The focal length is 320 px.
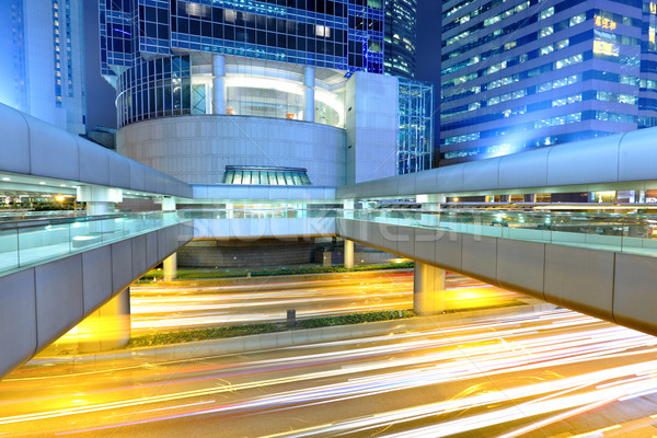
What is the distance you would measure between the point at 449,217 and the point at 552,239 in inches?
178

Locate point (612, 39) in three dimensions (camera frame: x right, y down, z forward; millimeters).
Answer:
(42915, -27039, 47875)

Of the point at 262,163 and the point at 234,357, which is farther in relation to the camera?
the point at 262,163

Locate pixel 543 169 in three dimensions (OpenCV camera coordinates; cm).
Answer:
(789, -183, 1162)

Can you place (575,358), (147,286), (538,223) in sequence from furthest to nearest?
(147,286) > (575,358) > (538,223)

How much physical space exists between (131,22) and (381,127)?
111ft

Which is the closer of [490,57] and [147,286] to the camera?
[147,286]

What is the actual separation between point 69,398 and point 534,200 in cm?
5590

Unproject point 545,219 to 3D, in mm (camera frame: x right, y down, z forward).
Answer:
(5957, 15, 8688)

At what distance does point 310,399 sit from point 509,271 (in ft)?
24.7

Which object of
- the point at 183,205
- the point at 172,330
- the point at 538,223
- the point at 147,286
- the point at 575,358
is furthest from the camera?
the point at 183,205

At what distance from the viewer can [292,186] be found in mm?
33938

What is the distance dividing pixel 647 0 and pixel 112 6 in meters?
80.6

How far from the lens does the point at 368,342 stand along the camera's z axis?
14625 mm

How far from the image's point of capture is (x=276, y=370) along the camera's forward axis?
12172 millimetres

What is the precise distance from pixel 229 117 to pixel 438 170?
2877 cm

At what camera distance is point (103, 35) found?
41031 millimetres

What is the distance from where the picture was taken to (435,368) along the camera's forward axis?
12133mm

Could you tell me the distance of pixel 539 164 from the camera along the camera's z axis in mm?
11773

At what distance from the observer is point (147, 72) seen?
3903 centimetres

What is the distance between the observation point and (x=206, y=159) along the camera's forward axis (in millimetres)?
38281

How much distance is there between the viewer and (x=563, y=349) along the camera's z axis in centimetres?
1374
